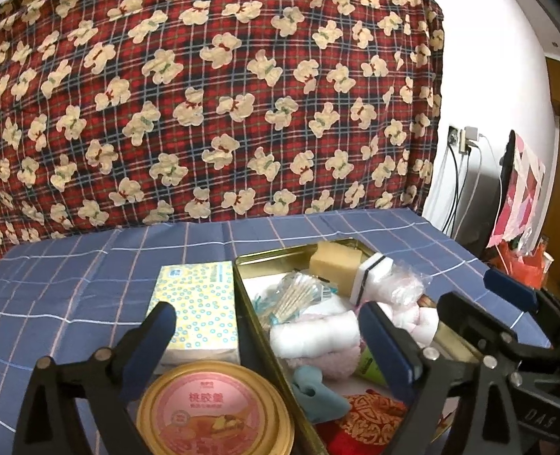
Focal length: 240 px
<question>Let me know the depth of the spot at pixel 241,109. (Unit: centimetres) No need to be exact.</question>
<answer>42 centimetres</answer>
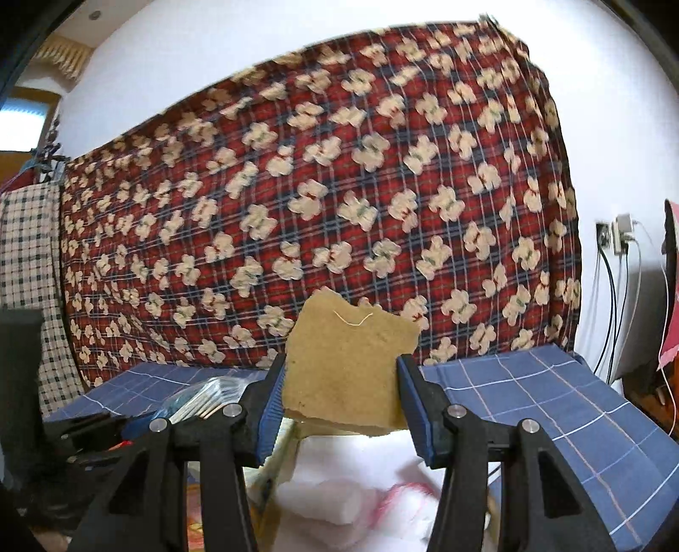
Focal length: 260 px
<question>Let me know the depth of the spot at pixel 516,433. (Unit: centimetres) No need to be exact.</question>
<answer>6 centimetres</answer>
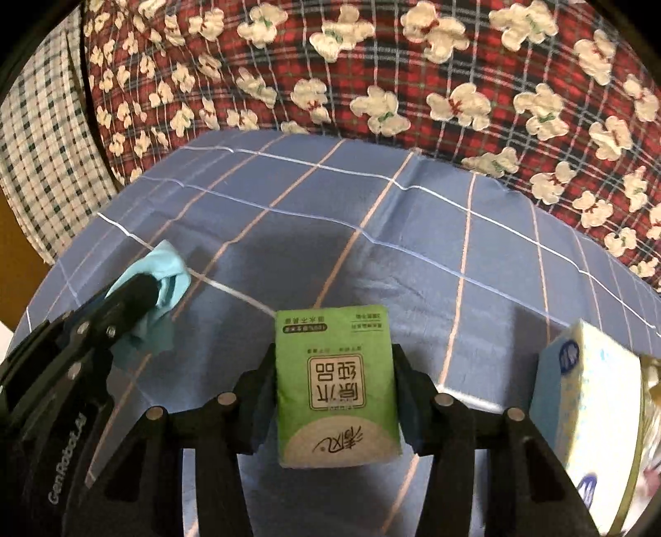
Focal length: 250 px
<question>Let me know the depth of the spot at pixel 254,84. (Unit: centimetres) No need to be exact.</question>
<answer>28 centimetres</answer>
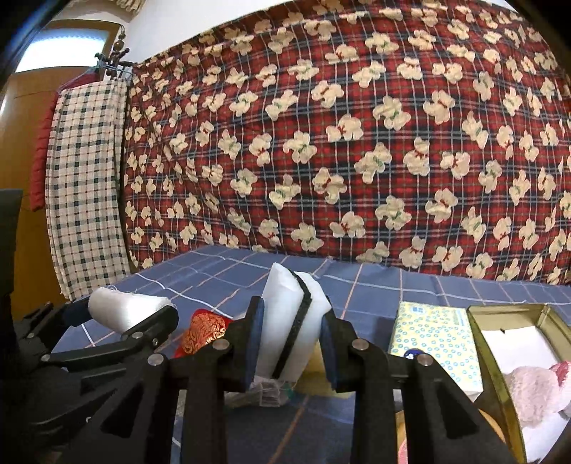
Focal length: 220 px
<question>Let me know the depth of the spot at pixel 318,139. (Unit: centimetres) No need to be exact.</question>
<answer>41 centimetres</answer>
